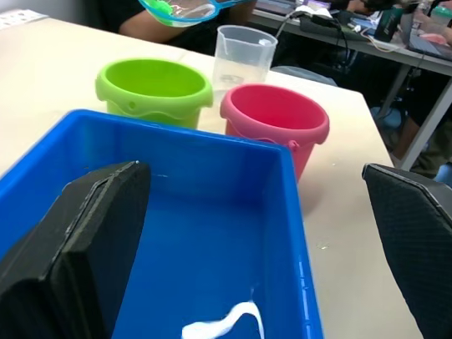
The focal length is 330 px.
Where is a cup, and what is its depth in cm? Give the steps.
Location: (244, 48)
Edges: (215, 57), (271, 64)
Size in pixels = √((271 - 215)² + (64 - 57)²) = 56 px
True size ≈ 9.2 cm
Distance = focal length × true size / size in pixels = 330 × 9.2 / 56 = 54.2 cm
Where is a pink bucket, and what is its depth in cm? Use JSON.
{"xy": [262, 113], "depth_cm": 40.8}
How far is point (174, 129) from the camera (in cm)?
30.1
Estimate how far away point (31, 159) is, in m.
0.23
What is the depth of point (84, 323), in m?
0.06
